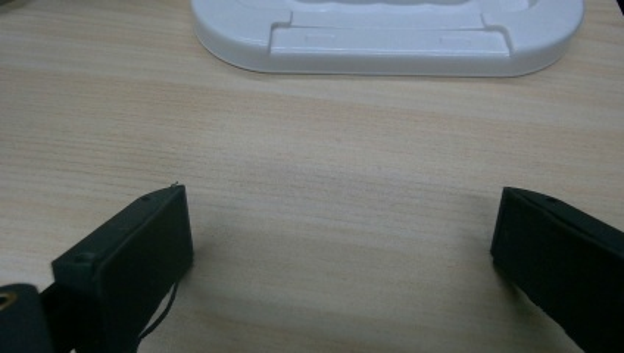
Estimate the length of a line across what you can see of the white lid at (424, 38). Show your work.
Physical size ≈ 14.8 cm
Edges: (199, 38), (568, 38)
Size in the image = 568 − 199 = 369 px
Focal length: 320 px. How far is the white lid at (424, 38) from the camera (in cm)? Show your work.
Depth = focal length × physical size / size in the image = 320 × 14.8 / 369 = 12.8 cm
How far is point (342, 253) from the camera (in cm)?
9.8
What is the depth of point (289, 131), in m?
0.119
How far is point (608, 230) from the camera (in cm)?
6.1
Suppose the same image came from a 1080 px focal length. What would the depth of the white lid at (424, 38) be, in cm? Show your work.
Depth = focal length × physical size / size in the image = 1080 × 14.8 / 369 = 43.3 cm
